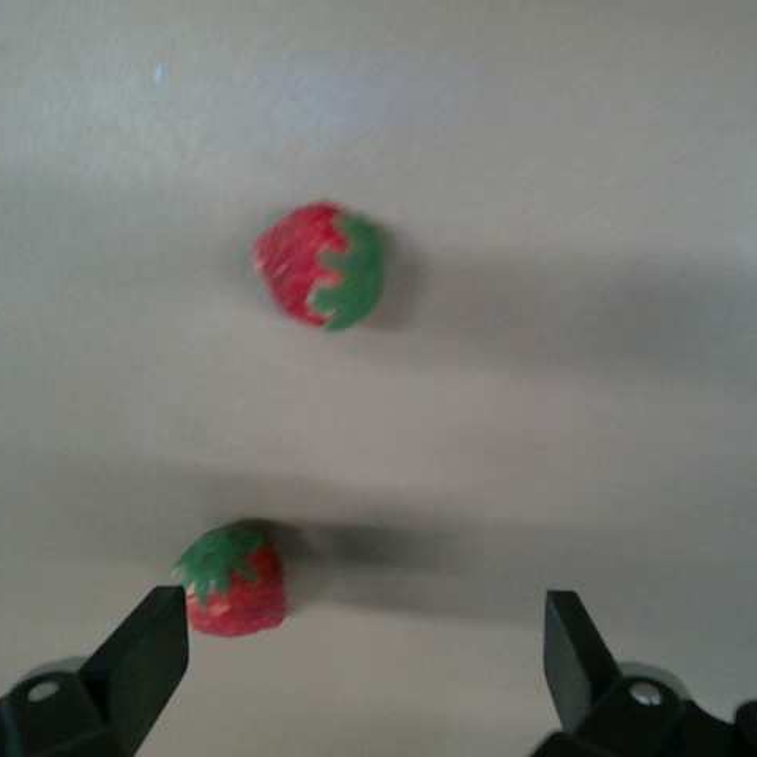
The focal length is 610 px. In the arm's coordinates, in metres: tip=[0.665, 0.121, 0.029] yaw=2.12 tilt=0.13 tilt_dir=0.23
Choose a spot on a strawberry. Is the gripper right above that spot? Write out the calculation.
Strawberry: at (227, 571)
Spot straight below the gripper: (382, 541)
Error right in the image: about -0.043 m
Error up in the image: about 0.003 m
Image right, in the arm's axes = (cos(yaw), sin(yaw)) = (cos(2.12), sin(2.12)) = (-0.522, 0.853)
Image up, in the arm's axes = (-sin(yaw), cos(yaw)) = (-0.853, -0.522)
Move = error right * image right + error up * image up = -0.043 * (-0.522, 0.853) + 0.003 * (-0.853, -0.522) = (0.020, -0.038) m
Goal = tip + move = (0.665, 0.121) + (0.020, -0.038) = (0.685, 0.083) m
Length of the move = sqrt(0.020^2 + (-0.038)^2) = 0.043 m
Lined up (within 0.02 m)? 0.043 >= 0.02, so no
